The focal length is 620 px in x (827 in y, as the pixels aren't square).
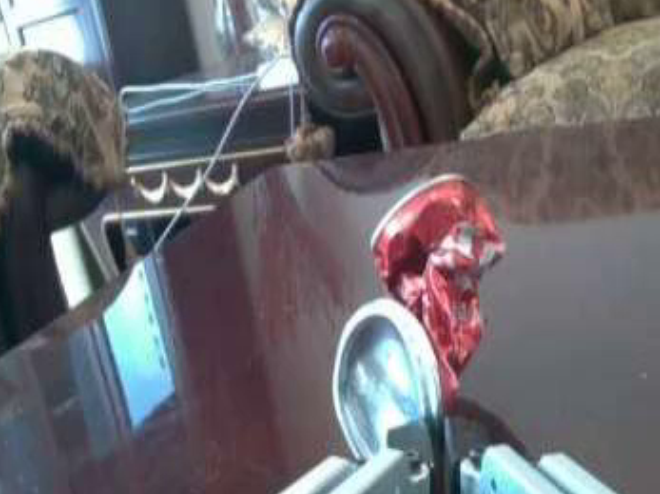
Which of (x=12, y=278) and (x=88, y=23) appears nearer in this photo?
(x=12, y=278)

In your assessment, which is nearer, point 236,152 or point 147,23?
point 236,152

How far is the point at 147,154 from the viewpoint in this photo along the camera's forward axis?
1.61 metres

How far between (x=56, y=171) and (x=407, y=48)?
59.0 centimetres

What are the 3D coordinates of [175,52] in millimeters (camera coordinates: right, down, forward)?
(-584, -563, 2437)

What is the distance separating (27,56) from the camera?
3.038ft

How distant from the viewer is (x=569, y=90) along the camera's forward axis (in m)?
0.97

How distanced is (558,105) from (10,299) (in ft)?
2.74

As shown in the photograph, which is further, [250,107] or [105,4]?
[105,4]

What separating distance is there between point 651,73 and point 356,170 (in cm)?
56.4

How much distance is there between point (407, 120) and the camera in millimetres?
1129

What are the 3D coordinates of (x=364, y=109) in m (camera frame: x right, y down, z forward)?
(0.068, -0.199, 1.182)

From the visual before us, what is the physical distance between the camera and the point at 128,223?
67.22 inches

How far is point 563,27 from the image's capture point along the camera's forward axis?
118.1 cm

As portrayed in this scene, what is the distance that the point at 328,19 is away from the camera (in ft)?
3.80

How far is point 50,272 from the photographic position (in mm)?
934

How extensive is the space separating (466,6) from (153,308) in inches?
34.32

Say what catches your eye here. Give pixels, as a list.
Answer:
- crumpled red wrapper (442, 270)
